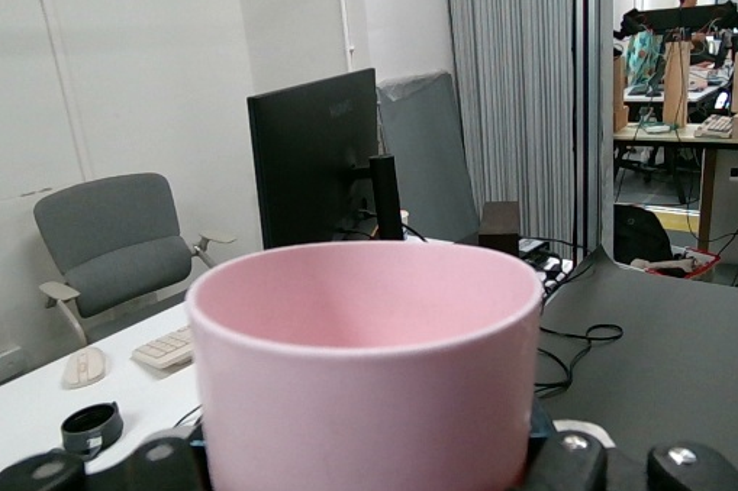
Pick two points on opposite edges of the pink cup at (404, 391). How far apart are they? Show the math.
True size ≈ 6.0 cm
Endpoints: (199, 391), (532, 391)
Apparent size = 532 - 199 = 333 px
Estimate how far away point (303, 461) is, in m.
0.087
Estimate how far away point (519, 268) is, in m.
0.122
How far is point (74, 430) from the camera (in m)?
0.786
